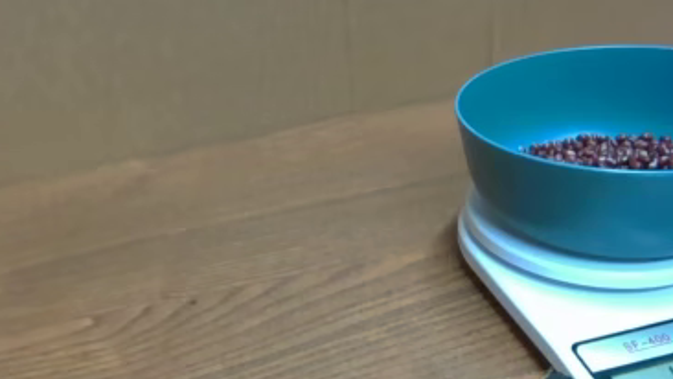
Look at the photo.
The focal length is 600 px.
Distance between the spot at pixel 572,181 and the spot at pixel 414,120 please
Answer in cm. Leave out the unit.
32.5
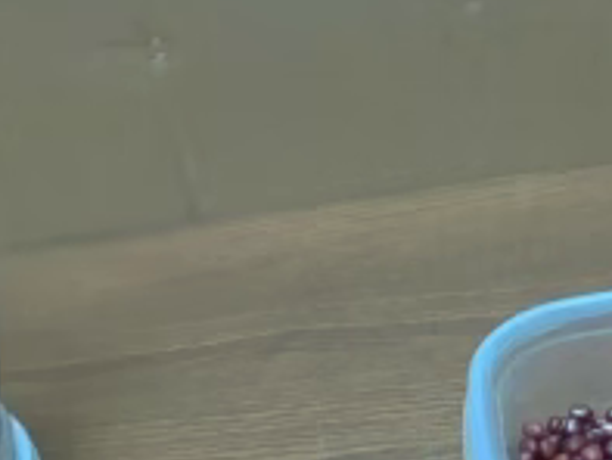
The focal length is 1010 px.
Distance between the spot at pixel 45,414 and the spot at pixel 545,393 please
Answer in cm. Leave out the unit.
25.6
